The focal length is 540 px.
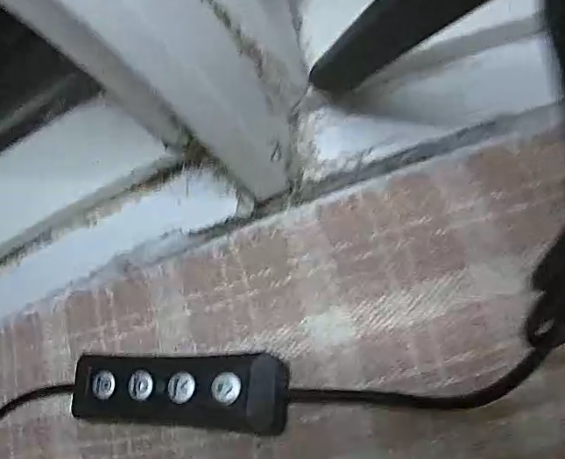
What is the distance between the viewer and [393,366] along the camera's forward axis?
0.466 ft

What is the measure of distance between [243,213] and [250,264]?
0.059 feet

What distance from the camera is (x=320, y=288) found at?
0.520 feet

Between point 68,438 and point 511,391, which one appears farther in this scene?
point 68,438

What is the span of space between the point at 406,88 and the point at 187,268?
0.095 metres

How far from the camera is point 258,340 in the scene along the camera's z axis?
158 millimetres

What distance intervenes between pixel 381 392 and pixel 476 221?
5.6 centimetres

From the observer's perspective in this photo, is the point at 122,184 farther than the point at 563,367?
Yes

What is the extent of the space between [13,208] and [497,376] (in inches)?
7.33

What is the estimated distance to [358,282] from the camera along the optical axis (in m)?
0.155

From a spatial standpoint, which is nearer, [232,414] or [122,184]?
[232,414]

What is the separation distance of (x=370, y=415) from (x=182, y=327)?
0.066 meters

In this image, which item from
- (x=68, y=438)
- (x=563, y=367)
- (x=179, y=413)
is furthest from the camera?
(x=68, y=438)

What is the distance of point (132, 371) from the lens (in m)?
0.157

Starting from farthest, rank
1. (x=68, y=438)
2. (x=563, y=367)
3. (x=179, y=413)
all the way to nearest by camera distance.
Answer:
(x=68, y=438), (x=179, y=413), (x=563, y=367)

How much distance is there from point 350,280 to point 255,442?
54mm

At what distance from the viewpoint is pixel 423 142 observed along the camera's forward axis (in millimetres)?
164

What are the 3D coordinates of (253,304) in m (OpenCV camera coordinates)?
(-0.009, 0.023, 0.163)

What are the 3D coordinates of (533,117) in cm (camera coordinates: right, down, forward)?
(7.9, -3.8, 15.5)

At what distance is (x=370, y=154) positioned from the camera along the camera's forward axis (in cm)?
16.9

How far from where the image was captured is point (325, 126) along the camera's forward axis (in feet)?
0.582

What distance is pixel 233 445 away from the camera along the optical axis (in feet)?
0.486

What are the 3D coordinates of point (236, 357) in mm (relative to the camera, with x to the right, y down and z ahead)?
(-13, 36, 148)
